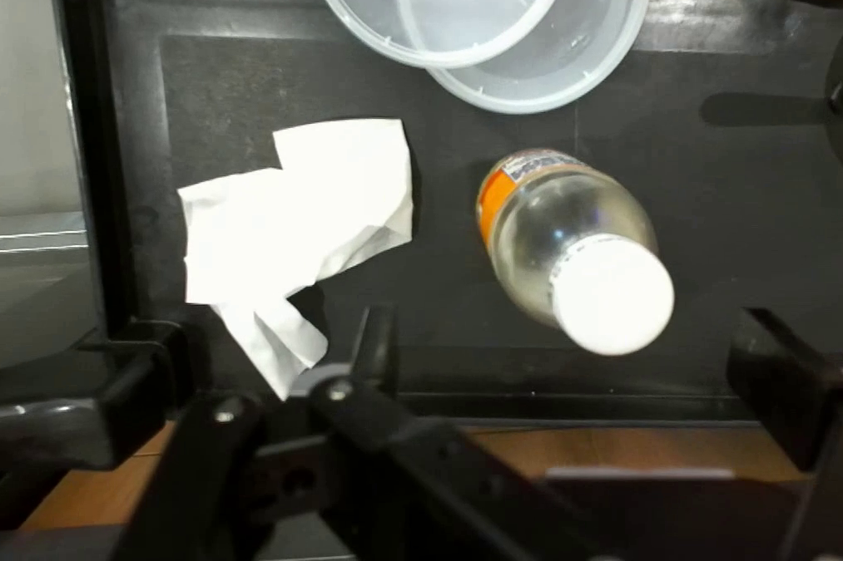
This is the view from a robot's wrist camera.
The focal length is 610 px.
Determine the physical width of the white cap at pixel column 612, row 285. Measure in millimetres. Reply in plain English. 35 mm
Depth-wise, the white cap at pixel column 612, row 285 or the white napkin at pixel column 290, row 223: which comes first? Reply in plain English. The white cap is nearer.
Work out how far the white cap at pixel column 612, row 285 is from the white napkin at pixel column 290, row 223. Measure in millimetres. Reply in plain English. It's about 184 mm.
